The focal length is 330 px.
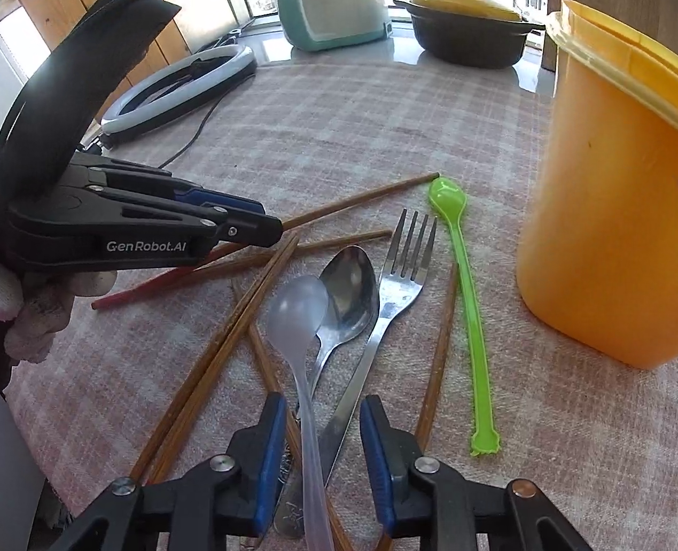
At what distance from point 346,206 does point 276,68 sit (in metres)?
0.31

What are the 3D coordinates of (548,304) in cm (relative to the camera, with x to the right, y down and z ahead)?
(10.4, 1.1, 13.9)

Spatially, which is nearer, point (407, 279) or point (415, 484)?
point (415, 484)

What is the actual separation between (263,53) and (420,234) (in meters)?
0.46

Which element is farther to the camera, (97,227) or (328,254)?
(328,254)

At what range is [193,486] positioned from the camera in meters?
0.06

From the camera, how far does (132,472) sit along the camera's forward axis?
5.19 inches

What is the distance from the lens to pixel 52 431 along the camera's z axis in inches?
5.95

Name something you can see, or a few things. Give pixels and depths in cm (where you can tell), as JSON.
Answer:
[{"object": "steel spoon", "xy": [351, 292], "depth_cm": 16.9}, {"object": "ring lamp", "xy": [177, 86]}, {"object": "yellow tub", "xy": [626, 223]}, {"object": "checked cloth", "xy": [369, 121], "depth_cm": 26.8}, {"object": "fork", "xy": [402, 276], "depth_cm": 17.8}, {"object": "green spoon", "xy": [468, 292], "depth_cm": 16.7}]

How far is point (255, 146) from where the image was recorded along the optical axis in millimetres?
272

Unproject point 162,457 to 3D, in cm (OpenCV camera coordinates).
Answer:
(-9.4, 9.4, 13.6)

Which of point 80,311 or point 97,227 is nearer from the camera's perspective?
point 97,227

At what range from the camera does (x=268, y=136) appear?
27.8cm

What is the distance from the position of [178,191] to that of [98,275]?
0.07 m

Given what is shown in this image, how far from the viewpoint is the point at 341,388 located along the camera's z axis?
15.1cm

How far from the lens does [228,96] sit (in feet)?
1.16

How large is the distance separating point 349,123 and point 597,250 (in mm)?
231

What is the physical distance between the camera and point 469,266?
0.581ft
